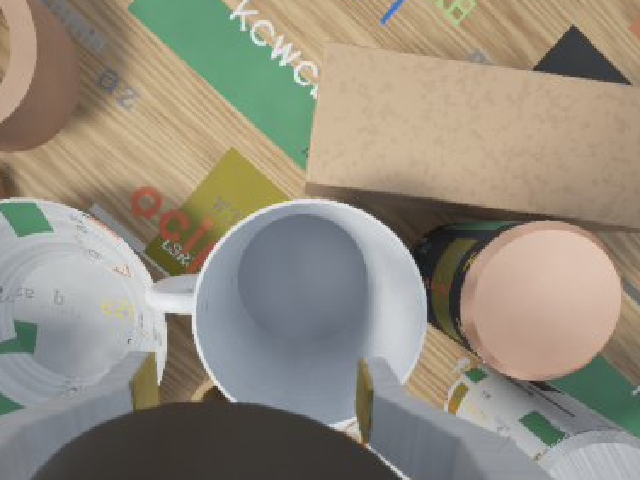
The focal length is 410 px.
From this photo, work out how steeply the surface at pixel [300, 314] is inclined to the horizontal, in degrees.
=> about 0 degrees
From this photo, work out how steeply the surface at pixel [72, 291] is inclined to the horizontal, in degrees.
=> about 0 degrees
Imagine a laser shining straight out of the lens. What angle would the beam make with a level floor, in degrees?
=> about 86 degrees
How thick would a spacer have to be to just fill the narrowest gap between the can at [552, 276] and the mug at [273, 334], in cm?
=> about 2 cm
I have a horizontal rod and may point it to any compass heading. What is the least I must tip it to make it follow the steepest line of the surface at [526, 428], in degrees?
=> about 90 degrees
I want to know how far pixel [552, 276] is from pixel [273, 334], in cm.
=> about 18 cm
